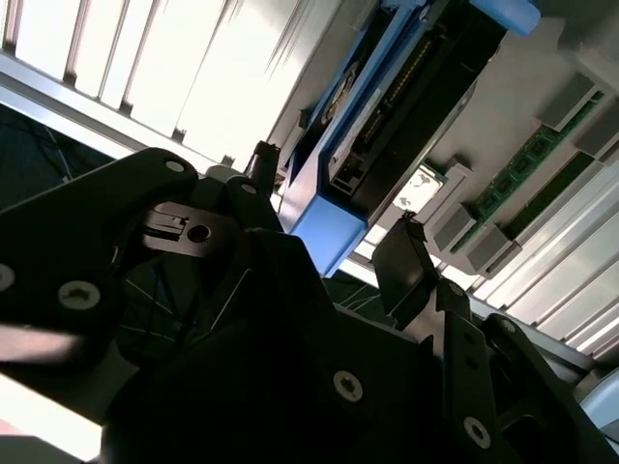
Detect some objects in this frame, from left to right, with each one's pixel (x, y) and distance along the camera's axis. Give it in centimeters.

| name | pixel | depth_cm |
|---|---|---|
| green RAM module | [538, 148] | 25.3 |
| green RAM module | [580, 161] | 26.5 |

